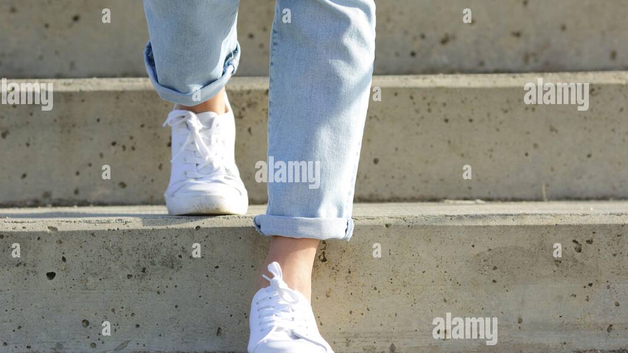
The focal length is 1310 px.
the white sneaker at (204, 165) depth estimate:
163cm
the spot at pixel (192, 278) depth estimate:
159cm
the rolled jeans cuff at (304, 227) depth estimate:
149cm
the spot at pixel (329, 294) depth estimate:
160cm
the spot at pixel (328, 156) depth estimate:
148cm
the spot at pixel (458, 144) depth estimate:
184cm
